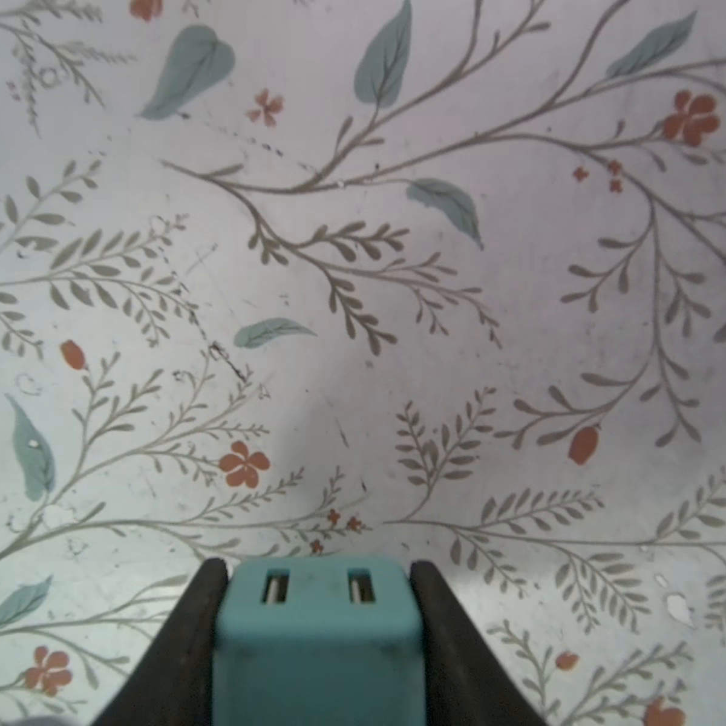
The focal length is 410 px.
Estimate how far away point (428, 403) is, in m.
0.124
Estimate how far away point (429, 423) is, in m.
0.124
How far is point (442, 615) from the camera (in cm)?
7.6
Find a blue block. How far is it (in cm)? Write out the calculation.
Position in the image: (319, 659)
Endpoints: (215, 641), (422, 641)
Span in the image = 422 - 215 = 207 px
True span: about 3.8 cm
Depth = focal length * true span / span in the image = 410 * 3.8 / 207 = 7.5 cm
